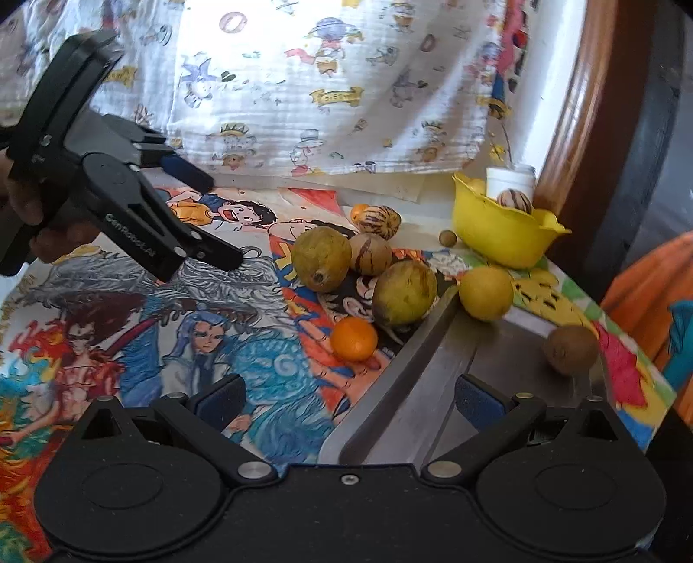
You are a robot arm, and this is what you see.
### Would you mind estimating how wide the small orange seen at x=354, y=337 is? [millimetres]
about 33 mm

### How far is the small orange seen at x=354, y=337 from me, looking through this camera? [millimetres]
about 225 mm

### In three-dimensional space, how far apart are the white cartoon-printed muslin cloth seen at x=251, y=86 and the lemon seen at x=487, y=286? [millimetres]
about 360 mm

